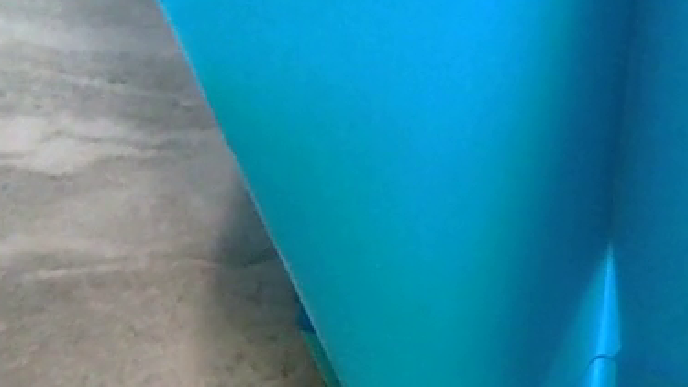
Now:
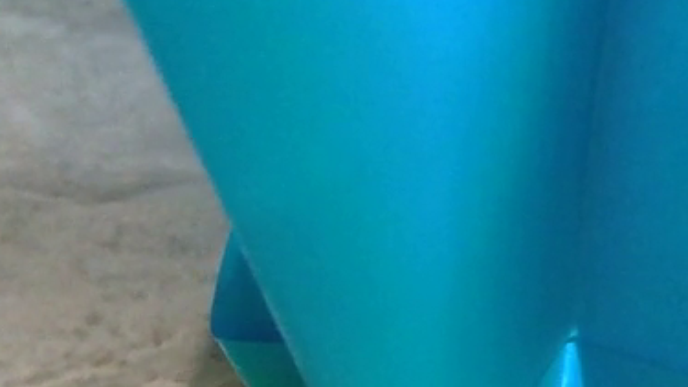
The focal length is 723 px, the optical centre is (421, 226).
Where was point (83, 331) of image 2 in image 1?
[232, 367]
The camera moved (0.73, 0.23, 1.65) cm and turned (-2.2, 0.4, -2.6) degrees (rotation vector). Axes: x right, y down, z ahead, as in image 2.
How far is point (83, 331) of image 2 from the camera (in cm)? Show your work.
Same point in image 1: (232, 367)
Lens distortion: small
With the camera's turn undone = (232, 367) rotated by (2.2, -0.4, 2.6) degrees = (222, 330)
Shift in x = 222 - 83 = 139 px
Pixels from centre = 222 - 421 = -199 px
Depth = (focal length * move right - pixels from centre * move ahead) / shift = (723 * 0.73 - (-199) * 1.65) / 139 = (527.79 - (-328.35)) / 139 = 856.14 / 139 = 6.2 cm
